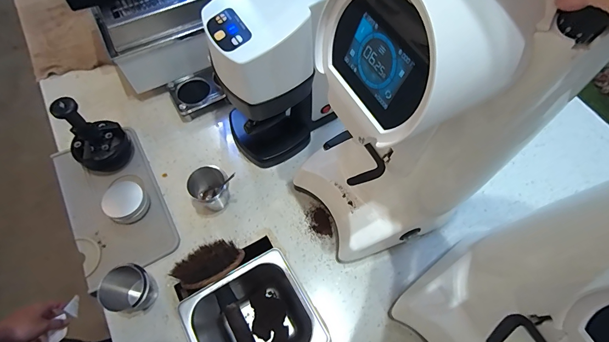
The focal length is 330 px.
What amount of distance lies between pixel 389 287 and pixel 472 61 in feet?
1.279

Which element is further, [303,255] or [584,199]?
[303,255]

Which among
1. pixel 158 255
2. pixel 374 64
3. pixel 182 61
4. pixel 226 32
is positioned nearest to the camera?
pixel 374 64

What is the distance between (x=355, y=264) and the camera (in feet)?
1.702

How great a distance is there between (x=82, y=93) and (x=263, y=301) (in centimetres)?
55.2

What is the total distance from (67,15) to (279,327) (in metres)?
0.809

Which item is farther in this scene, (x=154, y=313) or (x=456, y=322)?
(x=154, y=313)

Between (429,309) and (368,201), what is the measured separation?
0.162 metres

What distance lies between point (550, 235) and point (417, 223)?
17.0 cm

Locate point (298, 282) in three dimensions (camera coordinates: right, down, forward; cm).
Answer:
(-0.9, 17.2, 50.3)

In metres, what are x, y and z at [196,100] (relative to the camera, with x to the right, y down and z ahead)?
(-0.203, -0.132, 0.610)

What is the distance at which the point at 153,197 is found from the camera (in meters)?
0.557

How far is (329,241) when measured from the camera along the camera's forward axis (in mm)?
534

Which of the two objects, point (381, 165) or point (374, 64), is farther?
point (381, 165)

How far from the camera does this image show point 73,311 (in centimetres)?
59.7

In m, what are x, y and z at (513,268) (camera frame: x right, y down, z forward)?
(0.240, 0.113, 0.375)

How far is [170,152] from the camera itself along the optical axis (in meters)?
0.600

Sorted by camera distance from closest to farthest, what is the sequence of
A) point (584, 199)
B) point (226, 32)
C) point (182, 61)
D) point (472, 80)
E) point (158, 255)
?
point (472, 80) < point (584, 199) < point (226, 32) < point (158, 255) < point (182, 61)

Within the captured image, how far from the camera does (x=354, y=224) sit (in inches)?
18.68

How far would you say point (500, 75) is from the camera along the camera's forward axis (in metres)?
0.221

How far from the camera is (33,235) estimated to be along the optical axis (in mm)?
1266

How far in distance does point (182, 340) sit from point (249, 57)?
15.57 inches

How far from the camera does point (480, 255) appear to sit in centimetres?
42.6
